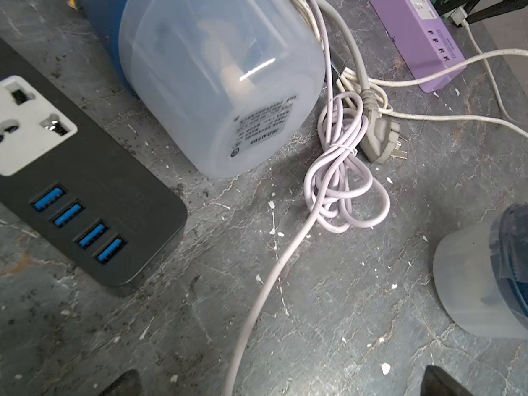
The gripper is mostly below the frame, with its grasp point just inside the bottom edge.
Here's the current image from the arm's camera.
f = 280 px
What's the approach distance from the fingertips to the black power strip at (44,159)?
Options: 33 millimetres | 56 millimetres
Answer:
56 millimetres
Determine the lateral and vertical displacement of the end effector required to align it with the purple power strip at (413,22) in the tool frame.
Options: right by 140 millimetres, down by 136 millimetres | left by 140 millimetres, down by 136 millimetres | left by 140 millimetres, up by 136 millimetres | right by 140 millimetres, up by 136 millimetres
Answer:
right by 140 millimetres, up by 136 millimetres
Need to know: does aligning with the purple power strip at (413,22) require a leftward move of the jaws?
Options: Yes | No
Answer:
No
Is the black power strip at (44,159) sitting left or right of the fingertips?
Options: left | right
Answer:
left
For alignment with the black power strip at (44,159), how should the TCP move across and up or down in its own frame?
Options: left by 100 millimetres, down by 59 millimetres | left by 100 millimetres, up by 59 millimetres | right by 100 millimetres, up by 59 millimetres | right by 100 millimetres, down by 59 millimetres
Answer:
left by 100 millimetres, up by 59 millimetres
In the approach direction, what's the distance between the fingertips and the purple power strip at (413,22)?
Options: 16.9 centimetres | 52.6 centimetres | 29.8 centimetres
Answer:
29.8 centimetres
